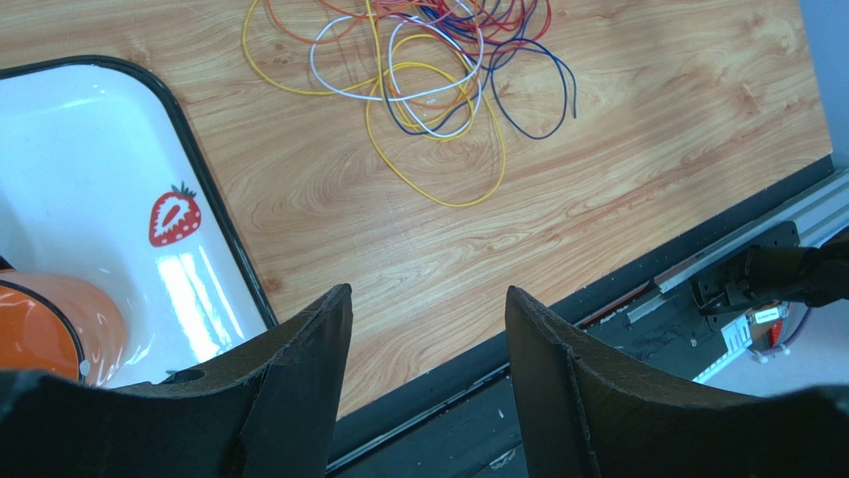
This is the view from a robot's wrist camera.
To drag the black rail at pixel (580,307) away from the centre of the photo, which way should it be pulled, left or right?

Right

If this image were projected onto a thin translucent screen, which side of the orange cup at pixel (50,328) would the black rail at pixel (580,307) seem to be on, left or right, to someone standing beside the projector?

Right

